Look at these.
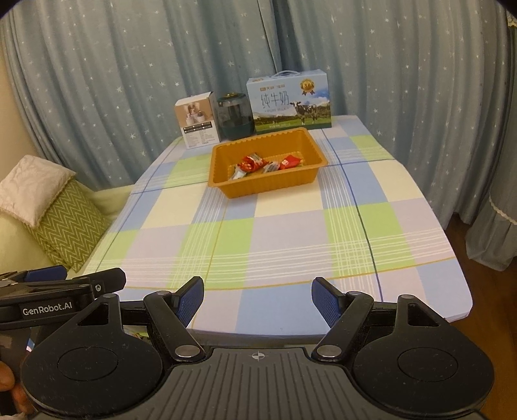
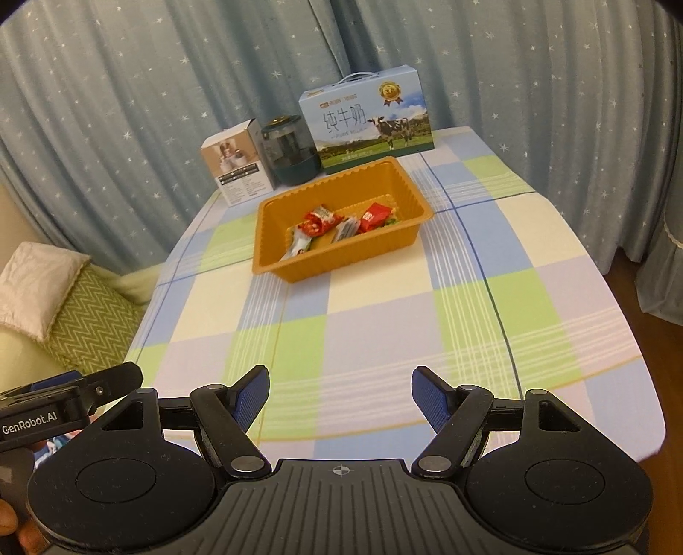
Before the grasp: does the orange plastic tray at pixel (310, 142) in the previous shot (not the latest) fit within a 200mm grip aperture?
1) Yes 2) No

2)

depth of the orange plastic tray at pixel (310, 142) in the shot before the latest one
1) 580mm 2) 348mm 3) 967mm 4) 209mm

1)

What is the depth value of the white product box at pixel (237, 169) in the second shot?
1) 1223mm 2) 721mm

2)

